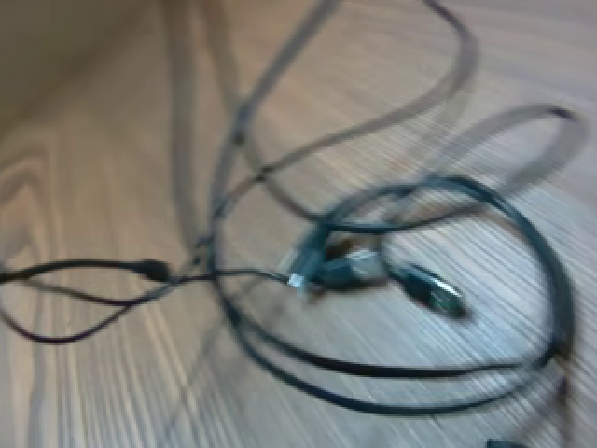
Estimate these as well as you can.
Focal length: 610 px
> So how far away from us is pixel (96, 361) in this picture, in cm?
around 38.2cm
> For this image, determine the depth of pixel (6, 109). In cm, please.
around 79.0cm
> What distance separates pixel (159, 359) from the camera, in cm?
around 35.2cm
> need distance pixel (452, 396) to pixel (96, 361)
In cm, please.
around 23.5cm
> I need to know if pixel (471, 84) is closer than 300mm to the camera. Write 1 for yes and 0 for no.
0
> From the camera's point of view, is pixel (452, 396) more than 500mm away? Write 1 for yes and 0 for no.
0
